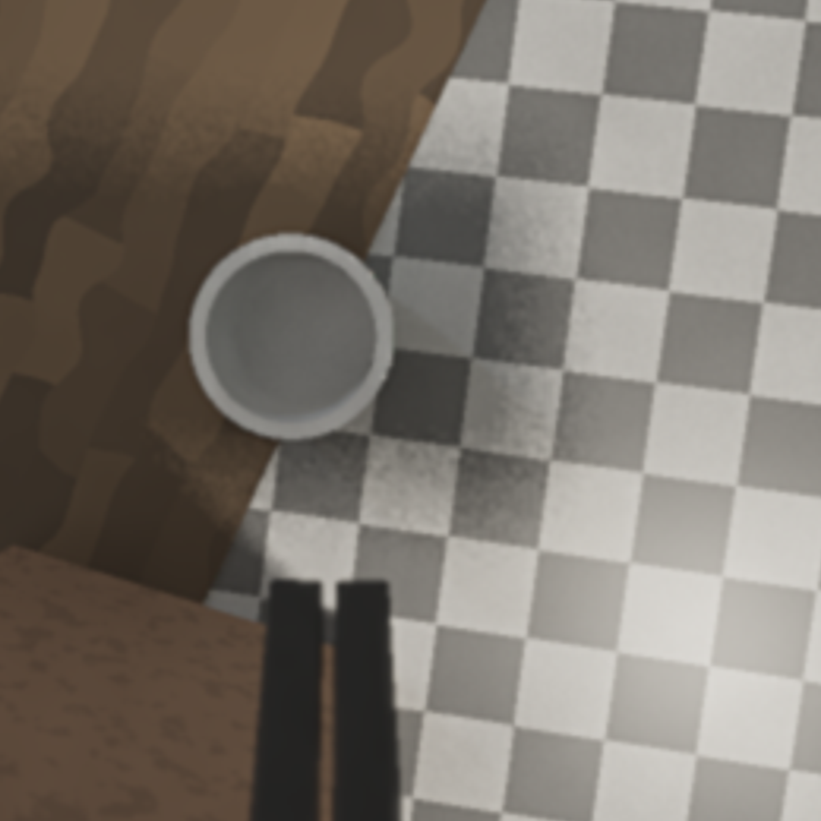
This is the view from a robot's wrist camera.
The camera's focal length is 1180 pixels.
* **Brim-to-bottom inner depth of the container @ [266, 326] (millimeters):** 21 millimetres
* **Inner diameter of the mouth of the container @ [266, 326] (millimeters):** 28 millimetres
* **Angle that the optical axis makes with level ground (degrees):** 84 degrees
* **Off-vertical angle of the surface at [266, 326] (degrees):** 90 degrees
